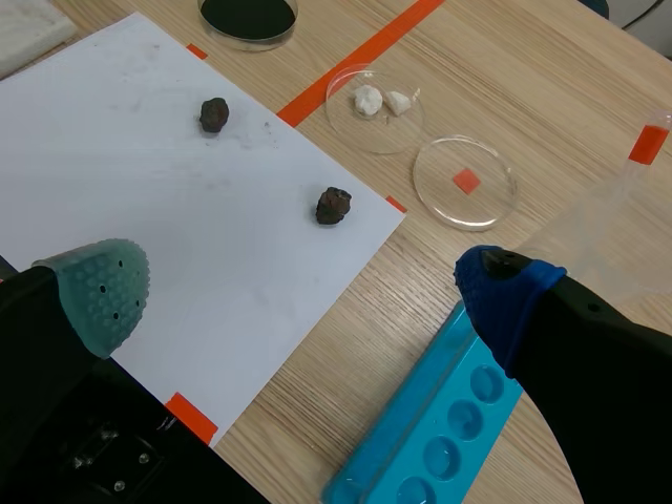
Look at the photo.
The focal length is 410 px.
Question: Does the spot at pixel (631, 207) appear deeper in the image than the spot at pixel (242, 150)?
A: No B: Yes
Answer: B: Yes

Question: What distance is the spot at pixel (319, 364) from the camera at?
A: 0.04 m B: 0.27 m C: 0.07 m D: 0.14 m
Answer: B: 0.27 m

Question: Along the viewing direction, how far away is the spot at pixel (341, 466)?
A: 0.53 m B: 0.12 m C: 0.25 m
Answer: C: 0.25 m

